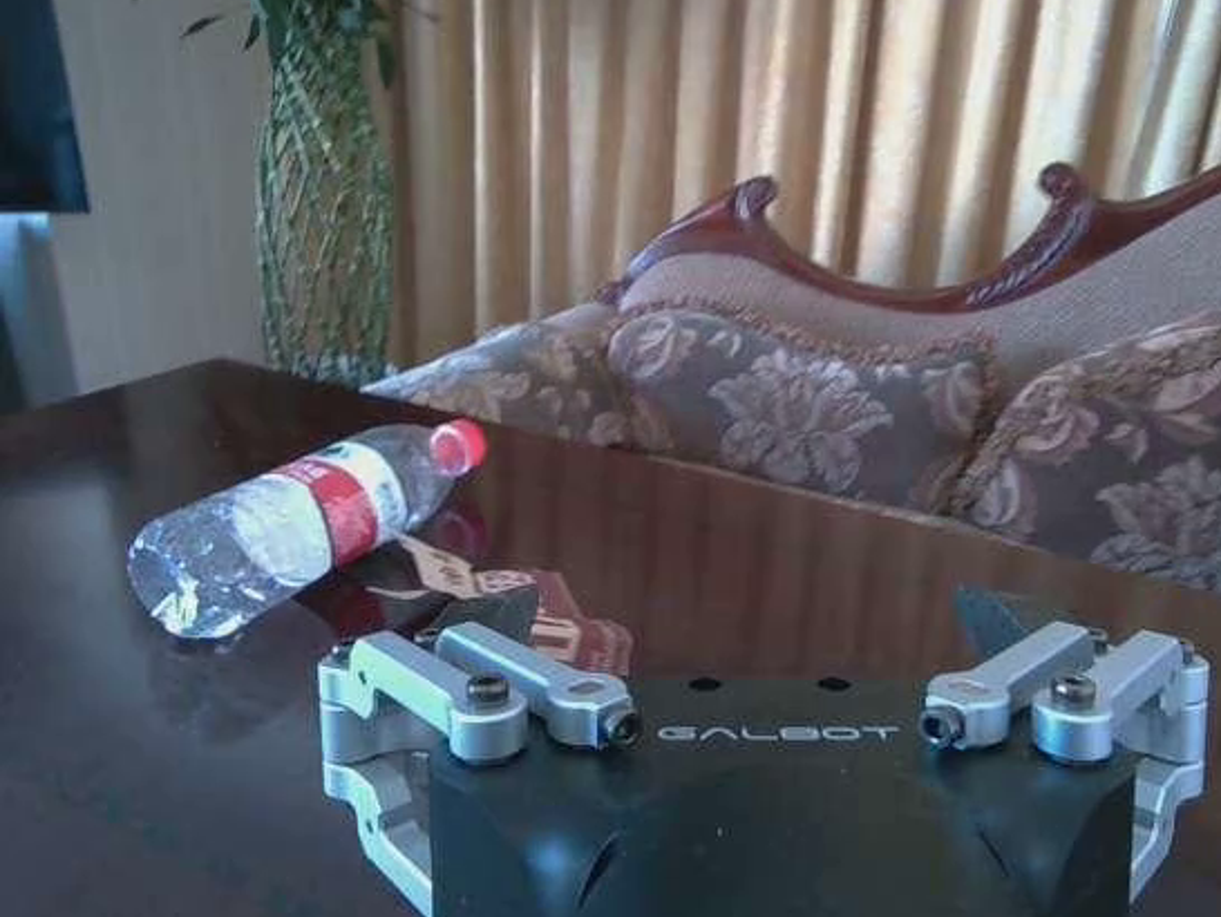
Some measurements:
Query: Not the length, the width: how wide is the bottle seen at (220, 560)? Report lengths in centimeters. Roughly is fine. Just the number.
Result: 6
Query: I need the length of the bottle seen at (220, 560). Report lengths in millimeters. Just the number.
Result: 201
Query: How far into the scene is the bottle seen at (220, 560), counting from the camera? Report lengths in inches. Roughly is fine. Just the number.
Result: 16
